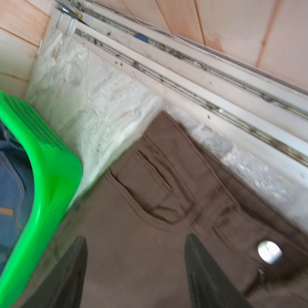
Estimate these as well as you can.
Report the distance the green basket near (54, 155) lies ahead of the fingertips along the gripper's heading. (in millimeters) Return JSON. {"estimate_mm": 137}
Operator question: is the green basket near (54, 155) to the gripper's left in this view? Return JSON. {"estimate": true}
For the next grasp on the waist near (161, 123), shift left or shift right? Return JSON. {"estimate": "right"}
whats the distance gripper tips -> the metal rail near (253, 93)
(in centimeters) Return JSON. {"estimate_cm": 21.5}
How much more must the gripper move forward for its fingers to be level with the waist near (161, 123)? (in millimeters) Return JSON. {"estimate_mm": 132}
